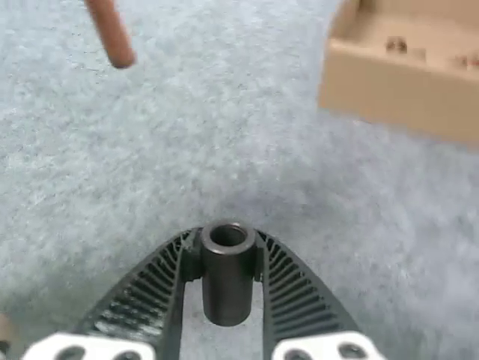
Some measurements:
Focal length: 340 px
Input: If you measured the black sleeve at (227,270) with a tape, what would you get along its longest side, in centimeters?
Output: 4.2 centimeters
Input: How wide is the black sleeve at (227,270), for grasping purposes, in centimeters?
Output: 1.9 centimeters
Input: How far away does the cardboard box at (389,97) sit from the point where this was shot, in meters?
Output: 0.293 meters
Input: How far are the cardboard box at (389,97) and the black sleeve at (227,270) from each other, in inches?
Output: 9.5 inches
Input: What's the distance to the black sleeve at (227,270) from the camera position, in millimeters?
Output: 118 millimeters
